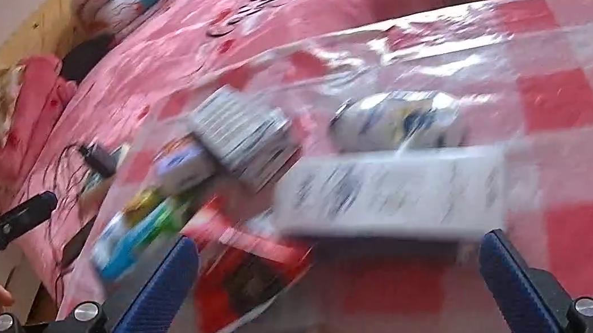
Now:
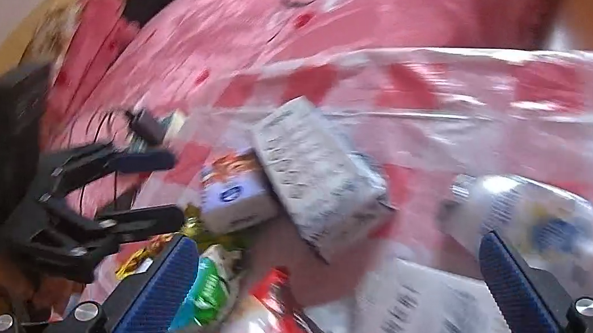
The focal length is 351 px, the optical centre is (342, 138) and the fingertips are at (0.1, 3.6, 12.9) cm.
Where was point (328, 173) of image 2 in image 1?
[247, 124]
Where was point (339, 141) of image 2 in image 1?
[253, 104]
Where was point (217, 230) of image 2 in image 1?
[169, 191]
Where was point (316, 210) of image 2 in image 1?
[239, 148]
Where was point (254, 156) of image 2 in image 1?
[192, 135]
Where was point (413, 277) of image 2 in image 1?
[311, 167]
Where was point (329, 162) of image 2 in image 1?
[247, 118]
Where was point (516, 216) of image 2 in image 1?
[385, 115]
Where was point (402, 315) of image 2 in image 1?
[305, 192]
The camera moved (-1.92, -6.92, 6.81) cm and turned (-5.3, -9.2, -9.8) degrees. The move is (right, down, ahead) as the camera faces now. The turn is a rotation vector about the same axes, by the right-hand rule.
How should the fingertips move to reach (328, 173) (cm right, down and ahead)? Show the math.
Match in image 1: (247, 124)
Lens distortion: small
With the camera's turn undone = (247, 124) rotated by (5.3, 9.2, 9.8) degrees = (311, 81)
Disparity in y = 81 - 173 = -92 px
Pixels from centre = 81 - 138 = -57 px
Depth = (focal length * move down - pixels from centre * move ahead) / disparity = (351 * (-6.92) - (-57) * 6.81) / (-92) = (-2428.92 - (-388.17)) / (-92) = -2040.75 / (-92) = 22.2 cm
Right of the camera = (x - centre x) * depth / focal length = (328 - 342) * 22.2 / 351 = -0.9 cm
Down from the camera = (y - centre y) * depth / focal length = (173 - 138) * 22.2 / 351 = 2.2 cm
Offset = (right, down, depth) - fingertips = (-0.9, 2.2, 22.2) - (0.1, 3.6, 12.9) = (-1.0, -1.4, 9.3) cm
Is that point where the fingertips would close? no
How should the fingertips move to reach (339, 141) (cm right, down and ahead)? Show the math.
Match in image 1: (253, 104)
Lens distortion: small
With the camera's turn undone = (253, 104) rotated by (5.3, 9.2, 9.8) degrees = (320, 62)
Disparity in y = 62 - 141 = -79 px
Pixels from centre = 62 - 138 = -76 px
Depth = (focal length * move down - pixels from centre * move ahead) / disparity = (351 * (-6.92) - (-76) * 6.81) / (-79) = (-2428.92 - (-517.56)) / (-79) = -1911.36 / (-79) = 24.2 cm
Right of the camera = (x - centre x) * depth / focal length = (339 - 342) * 24.2 / 351 = -0.2 cm
Down from the camera = (y - centre y) * depth / focal length = (141 - 138) * 24.2 / 351 = 0.2 cm
Offset = (right, down, depth) - fingertips = (-0.2, 0.2, 24.2) - (0.1, 3.6, 12.9) = (-0.3, -3.4, 11.3) cm
Is that point where the fingertips would close? no
